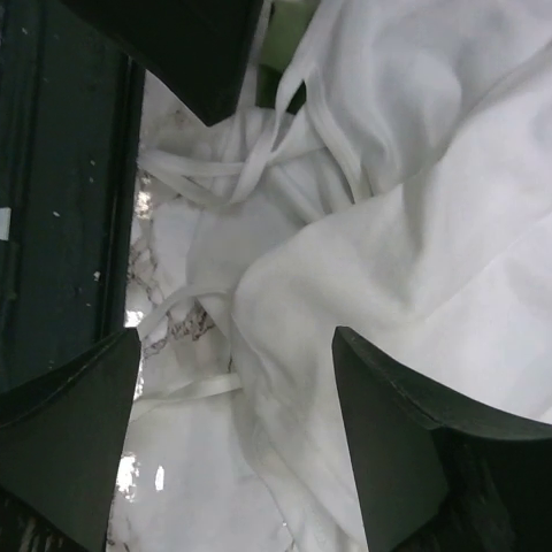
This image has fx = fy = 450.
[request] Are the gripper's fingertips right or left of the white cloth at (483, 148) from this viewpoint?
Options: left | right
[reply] left
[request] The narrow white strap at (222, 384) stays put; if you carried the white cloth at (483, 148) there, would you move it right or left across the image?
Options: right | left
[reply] left
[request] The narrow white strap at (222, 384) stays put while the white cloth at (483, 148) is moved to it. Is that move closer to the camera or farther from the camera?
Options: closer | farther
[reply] farther
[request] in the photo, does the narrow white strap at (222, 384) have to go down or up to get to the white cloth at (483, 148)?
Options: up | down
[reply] up
